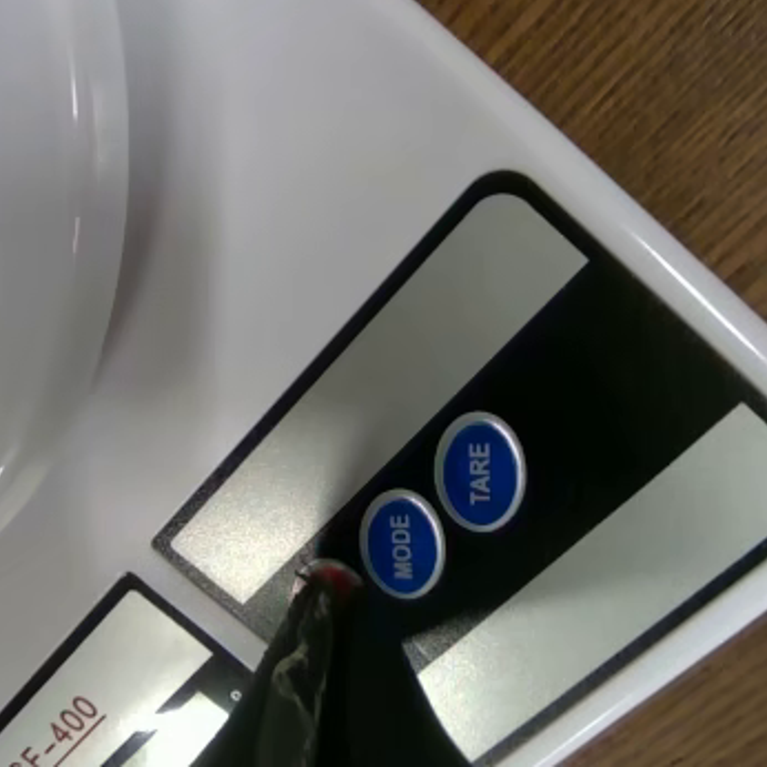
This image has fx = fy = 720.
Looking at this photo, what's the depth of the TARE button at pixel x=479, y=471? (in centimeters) roughly 8.8 cm
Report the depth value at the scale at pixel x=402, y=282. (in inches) roughly 3.3 in
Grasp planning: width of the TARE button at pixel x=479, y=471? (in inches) roughly 0.4 in
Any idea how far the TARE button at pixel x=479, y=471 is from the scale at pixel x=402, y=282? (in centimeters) roughly 2.5 cm
